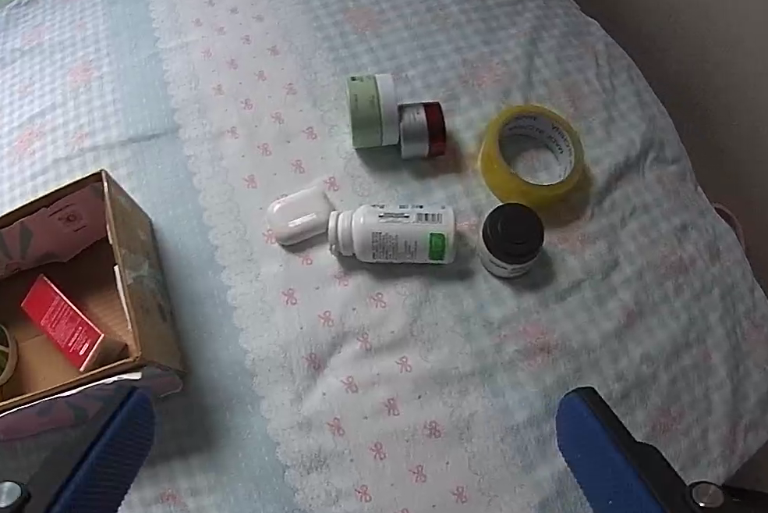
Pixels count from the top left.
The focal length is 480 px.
Q1. To nest the white pill bottle at pixel column 374, row 233 onto the yellow tape roll, which horizontal direction must the white pill bottle at pixel column 374, row 233 move as the camera sees it: left or right?
A1. right

Q2. To look directly at the yellow tape roll, should a person facing the camera head-on turn right or left?
A2. left

Q3. Suppose two copies of the box at pixel column 84, row 233 slid sideways at the same speed in opposite directions. Which way, right or left, is the one that exits the photo last going?
A3. right

